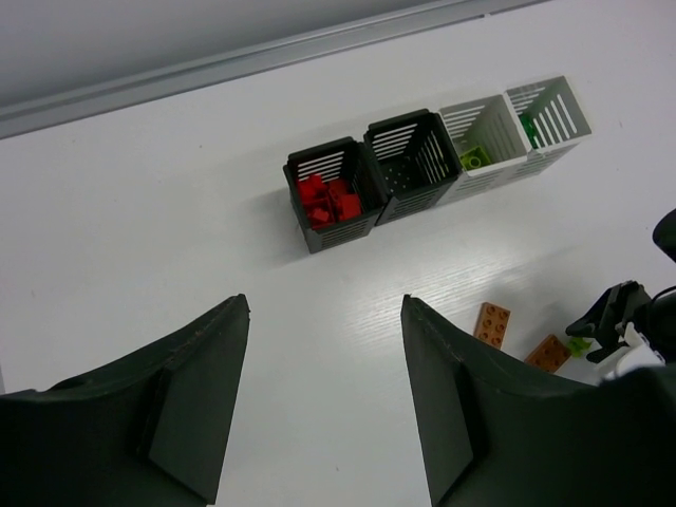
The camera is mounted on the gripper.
camera depth of point (308, 344): 18 in
point (141, 307) depth (from camera): 18 in
point (155, 208) depth value: 19 in
front-most of point (163, 322), point (435, 420): point (435, 420)
real distance point (188, 251) to point (163, 322): 3 in
Distance (point (155, 208), point (141, 307)): 5 in
estimated depth of point (547, 48): 23 in
